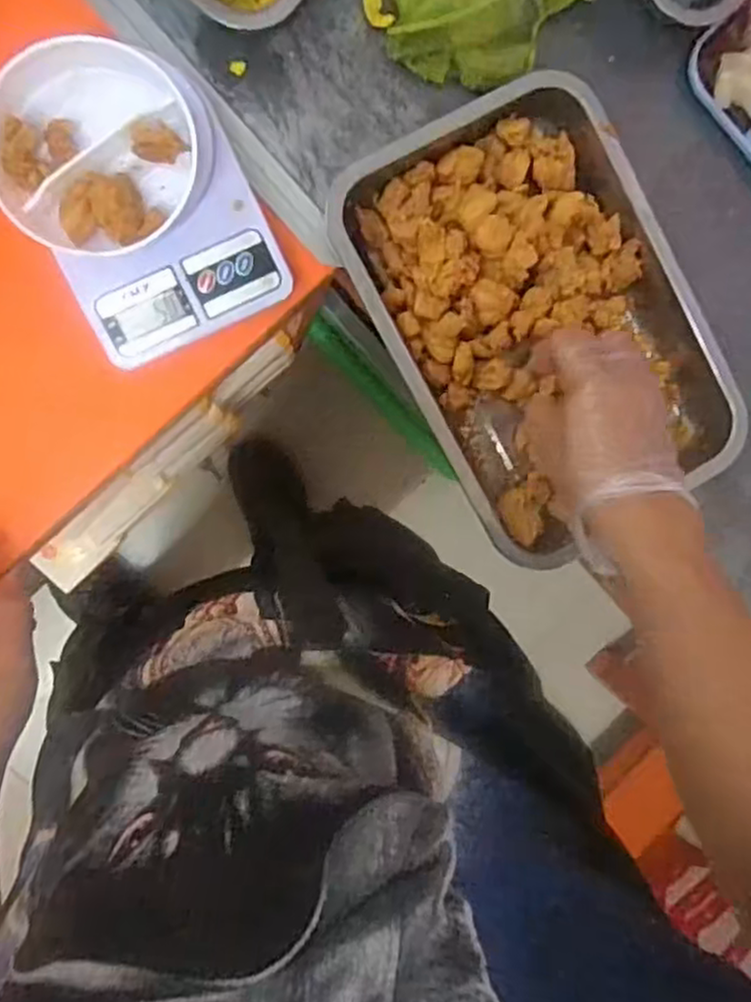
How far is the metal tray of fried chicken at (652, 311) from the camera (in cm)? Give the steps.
Endpoints: (488, 94), (702, 484)
True span ≈ 32.2 cm
Span in pixels = sqrt((702 - 488)^2 + (484 - 94)^2) = 445 px
Focal length ≈ 720 px
Distance = focal length * true span / span in pixels = 720 * 32.2 / 445 = 52.1 cm
